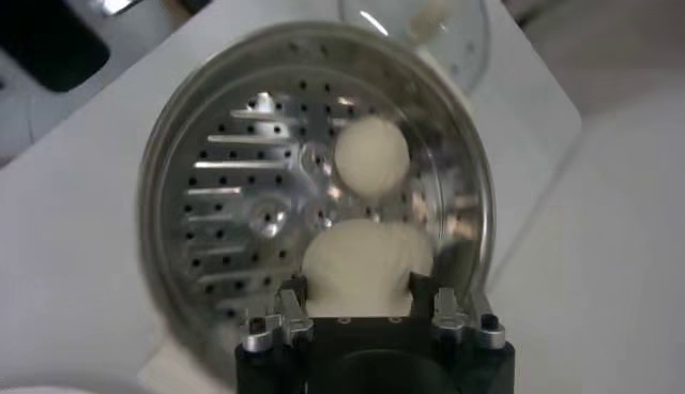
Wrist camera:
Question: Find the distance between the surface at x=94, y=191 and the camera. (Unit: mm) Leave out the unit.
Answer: 400

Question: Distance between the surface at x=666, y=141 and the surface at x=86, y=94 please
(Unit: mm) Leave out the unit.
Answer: 1177

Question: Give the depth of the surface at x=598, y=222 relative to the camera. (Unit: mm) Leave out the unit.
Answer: 540

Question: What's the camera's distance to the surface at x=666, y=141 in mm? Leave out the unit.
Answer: 555

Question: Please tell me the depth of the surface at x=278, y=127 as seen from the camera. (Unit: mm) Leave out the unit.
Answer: 332

